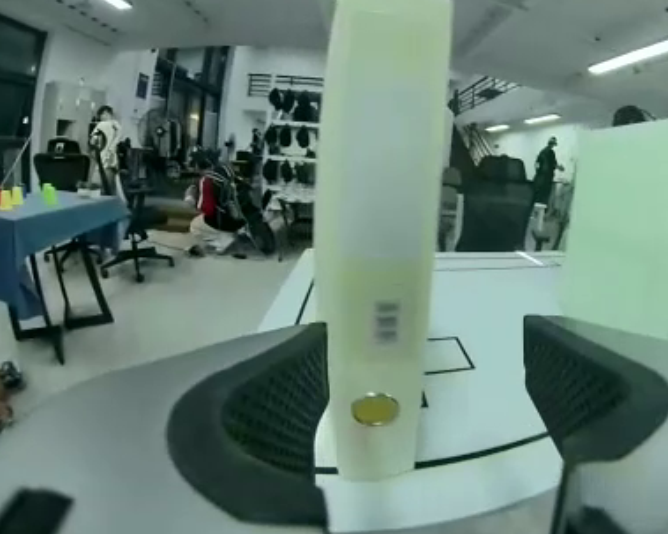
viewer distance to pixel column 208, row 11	251 cm
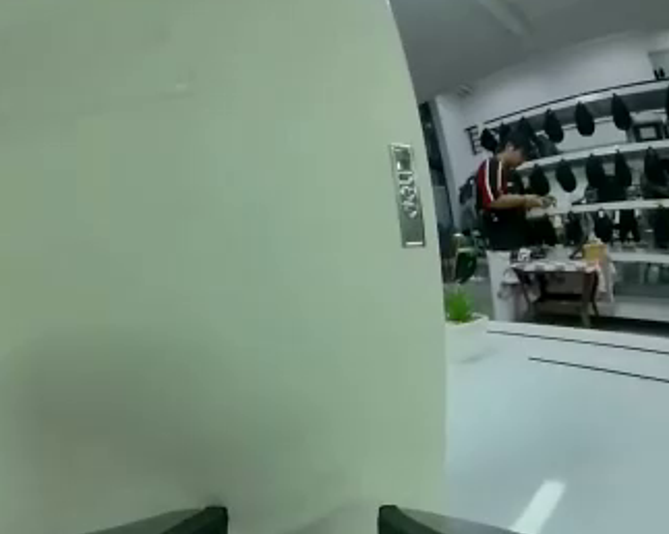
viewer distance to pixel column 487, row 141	278 cm
